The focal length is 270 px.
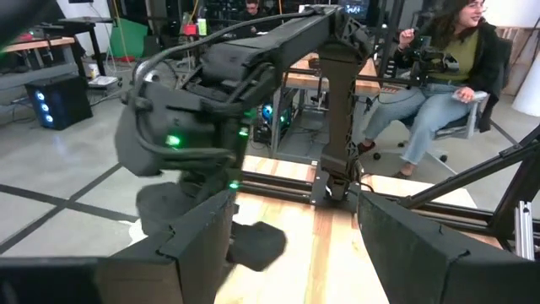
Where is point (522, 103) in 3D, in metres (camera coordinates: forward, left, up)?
(3.668, -3.407, 0.693)

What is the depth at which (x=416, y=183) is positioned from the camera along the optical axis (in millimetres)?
785

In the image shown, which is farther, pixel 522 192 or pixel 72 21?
pixel 72 21

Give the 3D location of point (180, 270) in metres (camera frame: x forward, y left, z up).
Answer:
(0.059, 0.020, -0.025)

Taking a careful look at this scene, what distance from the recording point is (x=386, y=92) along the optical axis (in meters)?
1.91

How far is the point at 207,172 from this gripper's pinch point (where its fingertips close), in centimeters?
17.8

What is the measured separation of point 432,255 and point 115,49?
5.63 meters

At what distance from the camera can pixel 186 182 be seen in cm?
27.7

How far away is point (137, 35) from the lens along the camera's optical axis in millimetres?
4744

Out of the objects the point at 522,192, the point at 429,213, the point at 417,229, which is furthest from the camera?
the point at 429,213

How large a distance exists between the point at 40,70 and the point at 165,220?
12.646 feet

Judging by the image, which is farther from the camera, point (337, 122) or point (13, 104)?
point (13, 104)

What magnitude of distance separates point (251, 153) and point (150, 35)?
3638 mm

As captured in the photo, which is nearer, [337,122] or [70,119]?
[337,122]

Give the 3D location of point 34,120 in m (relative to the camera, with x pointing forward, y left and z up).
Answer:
(3.154, 2.773, 0.399)

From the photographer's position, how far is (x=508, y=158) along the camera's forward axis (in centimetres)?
52.2

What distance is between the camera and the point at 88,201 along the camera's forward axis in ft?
6.37

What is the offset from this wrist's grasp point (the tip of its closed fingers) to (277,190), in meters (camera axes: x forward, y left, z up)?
(0.610, -0.004, -0.075)

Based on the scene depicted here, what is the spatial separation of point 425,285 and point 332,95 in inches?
18.63

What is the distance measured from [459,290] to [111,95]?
15.020 feet

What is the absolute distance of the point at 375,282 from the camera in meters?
0.50

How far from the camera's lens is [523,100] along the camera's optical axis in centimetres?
365.2

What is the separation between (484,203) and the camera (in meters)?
1.98

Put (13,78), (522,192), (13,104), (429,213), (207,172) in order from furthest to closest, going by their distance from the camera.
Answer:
(13,104) → (13,78) → (429,213) → (522,192) → (207,172)

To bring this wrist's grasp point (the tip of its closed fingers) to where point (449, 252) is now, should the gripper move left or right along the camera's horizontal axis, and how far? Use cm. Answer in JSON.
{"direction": "right", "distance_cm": 3.0}

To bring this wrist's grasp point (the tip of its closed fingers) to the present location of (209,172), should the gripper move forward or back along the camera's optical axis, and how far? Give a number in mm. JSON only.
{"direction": "forward", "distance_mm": 162}

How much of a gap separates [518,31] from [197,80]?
4970mm
